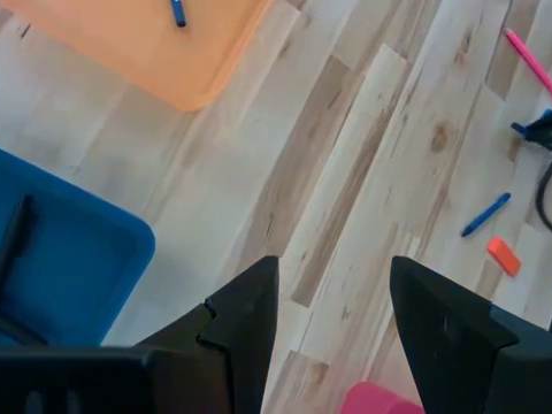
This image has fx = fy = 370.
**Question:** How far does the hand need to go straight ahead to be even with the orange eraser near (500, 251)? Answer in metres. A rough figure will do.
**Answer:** 0.30

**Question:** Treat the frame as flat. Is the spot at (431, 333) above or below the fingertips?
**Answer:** below

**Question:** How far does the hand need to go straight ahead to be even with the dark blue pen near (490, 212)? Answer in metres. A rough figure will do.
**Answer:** 0.31

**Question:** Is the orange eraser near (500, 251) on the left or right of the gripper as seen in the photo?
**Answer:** right

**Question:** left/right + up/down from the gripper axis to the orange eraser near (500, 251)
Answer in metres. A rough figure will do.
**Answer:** right by 0.22 / down by 0.14

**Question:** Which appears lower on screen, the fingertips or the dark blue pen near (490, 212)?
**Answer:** the fingertips

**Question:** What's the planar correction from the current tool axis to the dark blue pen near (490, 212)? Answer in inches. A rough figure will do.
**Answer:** right by 8 / down by 4

